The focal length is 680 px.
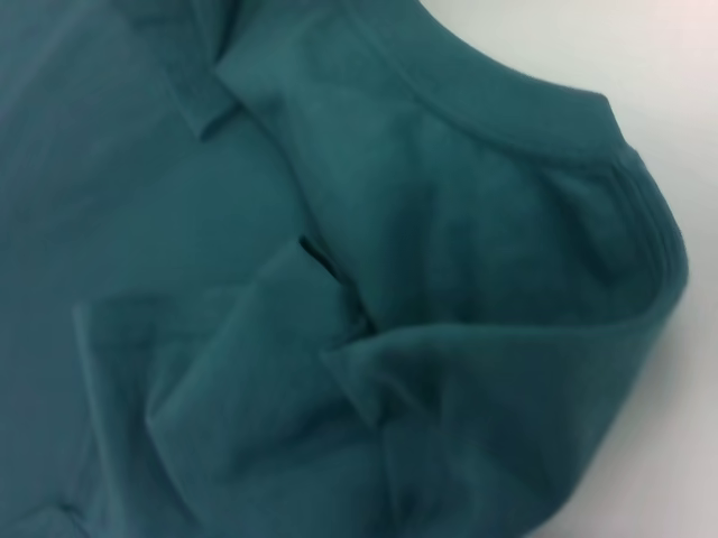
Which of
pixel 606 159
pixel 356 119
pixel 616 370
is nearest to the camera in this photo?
pixel 616 370

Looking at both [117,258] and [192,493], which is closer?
[192,493]

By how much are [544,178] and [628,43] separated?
0.193ft

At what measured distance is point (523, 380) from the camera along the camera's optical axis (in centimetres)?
18.7

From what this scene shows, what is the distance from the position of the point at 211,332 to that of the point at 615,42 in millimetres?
190

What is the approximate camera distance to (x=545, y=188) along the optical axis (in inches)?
9.40

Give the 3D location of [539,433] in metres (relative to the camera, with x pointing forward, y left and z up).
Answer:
(0.190, -0.052, -0.044)

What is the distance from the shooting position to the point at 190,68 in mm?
342

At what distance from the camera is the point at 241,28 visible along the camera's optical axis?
33.4 cm

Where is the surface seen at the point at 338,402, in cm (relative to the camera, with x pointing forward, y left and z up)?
(23.4, 0.4, -4.5)

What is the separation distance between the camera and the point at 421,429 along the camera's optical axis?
211 mm

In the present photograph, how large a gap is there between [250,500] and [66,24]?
0.31 metres

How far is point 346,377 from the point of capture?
0.21 m

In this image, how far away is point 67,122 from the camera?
0.38m

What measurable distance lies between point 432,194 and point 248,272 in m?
0.08

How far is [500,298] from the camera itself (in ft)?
0.77

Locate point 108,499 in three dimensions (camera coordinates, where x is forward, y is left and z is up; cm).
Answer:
(27.4, 9.6, -9.0)

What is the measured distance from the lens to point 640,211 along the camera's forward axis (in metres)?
0.21

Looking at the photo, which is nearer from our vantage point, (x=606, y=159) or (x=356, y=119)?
(x=606, y=159)

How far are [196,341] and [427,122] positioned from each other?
12.9cm

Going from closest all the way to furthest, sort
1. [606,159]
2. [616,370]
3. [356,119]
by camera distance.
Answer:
[616,370], [606,159], [356,119]

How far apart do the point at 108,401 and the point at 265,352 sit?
0.267ft

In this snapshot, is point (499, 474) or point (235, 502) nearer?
point (499, 474)
